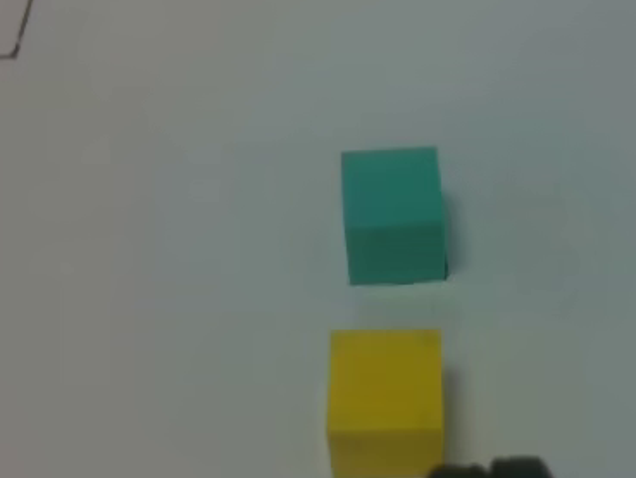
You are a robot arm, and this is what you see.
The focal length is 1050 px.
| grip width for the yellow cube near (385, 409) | 1.5 inches |
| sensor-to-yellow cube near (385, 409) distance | 14.2 inches |
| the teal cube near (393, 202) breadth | 1.6 inches |
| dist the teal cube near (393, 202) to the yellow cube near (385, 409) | 3.7 inches |
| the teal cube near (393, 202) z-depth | 16.4 inches |
